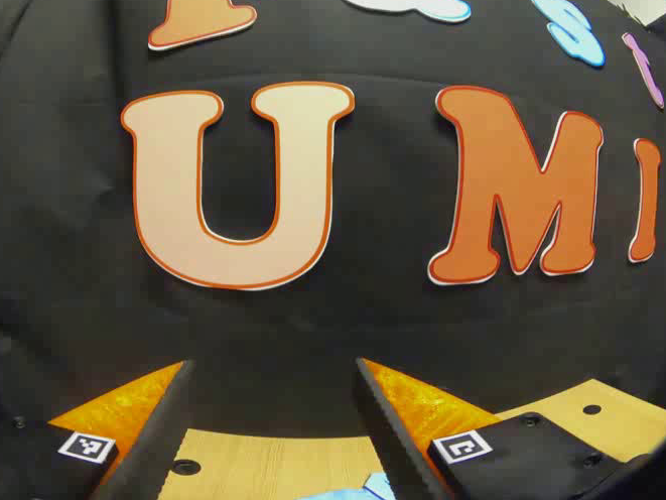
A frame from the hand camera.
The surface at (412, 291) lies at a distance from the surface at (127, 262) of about 47 cm.
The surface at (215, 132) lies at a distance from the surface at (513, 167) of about 44 cm.
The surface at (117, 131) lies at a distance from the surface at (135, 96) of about 9 cm.
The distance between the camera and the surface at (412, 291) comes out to 47 cm.
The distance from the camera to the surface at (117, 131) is 44 cm.
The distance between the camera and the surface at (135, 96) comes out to 39 cm.
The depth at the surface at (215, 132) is 41 cm.
